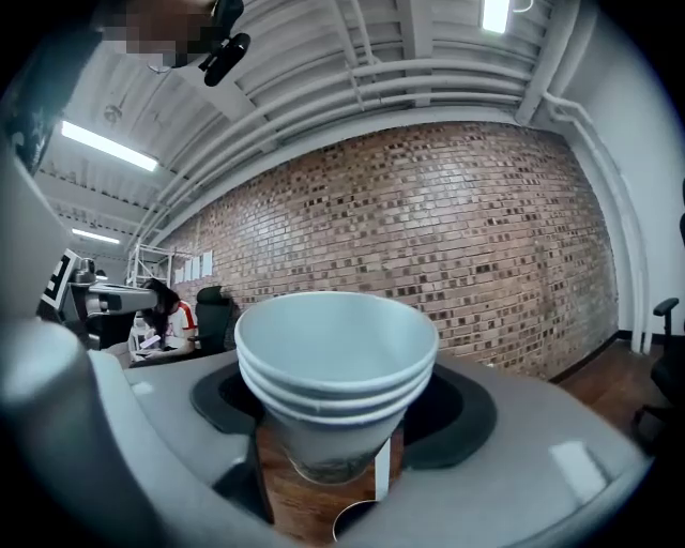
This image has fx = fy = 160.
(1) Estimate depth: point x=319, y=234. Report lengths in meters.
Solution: 1.052m
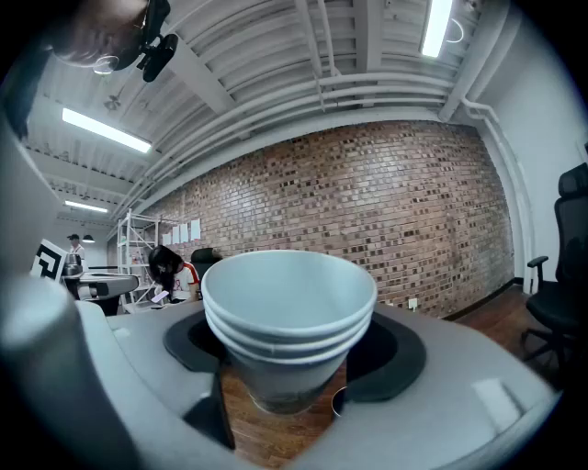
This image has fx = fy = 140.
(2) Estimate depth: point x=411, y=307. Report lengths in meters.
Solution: 0.881m
